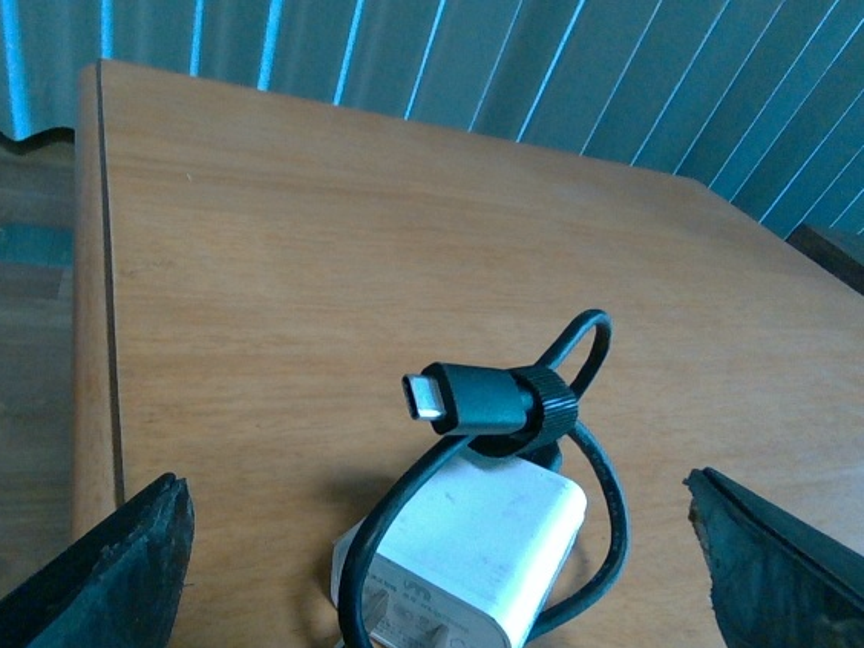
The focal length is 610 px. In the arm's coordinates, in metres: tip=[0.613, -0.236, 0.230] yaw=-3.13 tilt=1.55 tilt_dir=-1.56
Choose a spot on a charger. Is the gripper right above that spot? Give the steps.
Charger: at (464, 575)
Going straight down, the gripper lands at: (363, 645)
Error right in the picture ~ 0.014 m
Error up in the picture ~ 0.005 m
Picture right, in the arm's axes = (cos(yaw), sin(yaw)) = (cos(-3.13), sin(-3.13)) = (-1.000, -0.012)
Picture up, in the arm's axes = (-sin(yaw), cos(yaw)) = (0.012, -1.000)
Move = error right * picture right + error up * picture up = 0.014 * (-1.000, -0.012) + 0.005 * (0.012, -1.000) = (-0.014, -0.005) m
Goal = tip + move = (0.613, -0.236) + (-0.014, -0.005) = (0.599, -0.241) m
Length of the move = sqrt((-0.014)**2 + (-0.005)**2) = 0.015 m
Lined up (within 0.02 m)? 0.015 < 0.02, so yes
